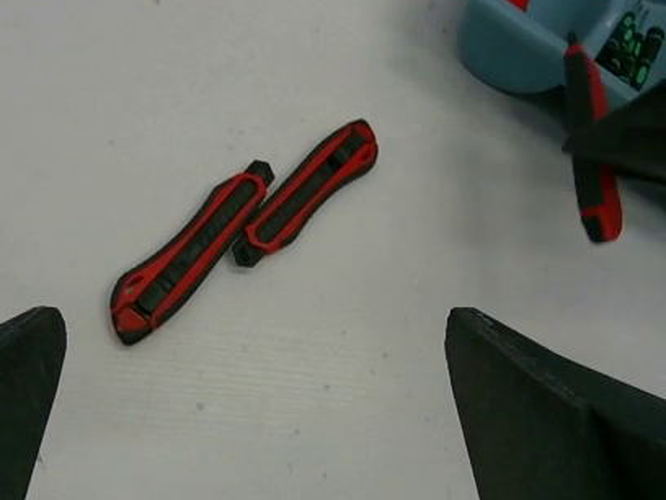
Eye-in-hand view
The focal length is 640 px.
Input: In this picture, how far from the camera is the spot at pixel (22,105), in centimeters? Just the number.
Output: 41.1
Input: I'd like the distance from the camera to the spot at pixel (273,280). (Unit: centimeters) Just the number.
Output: 43.6
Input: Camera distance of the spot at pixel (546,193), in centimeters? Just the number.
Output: 55.9
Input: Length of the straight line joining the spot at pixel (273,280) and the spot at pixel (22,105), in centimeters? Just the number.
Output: 20.7
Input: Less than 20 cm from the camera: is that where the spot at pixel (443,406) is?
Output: No.
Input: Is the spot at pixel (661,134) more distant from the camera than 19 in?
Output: No.
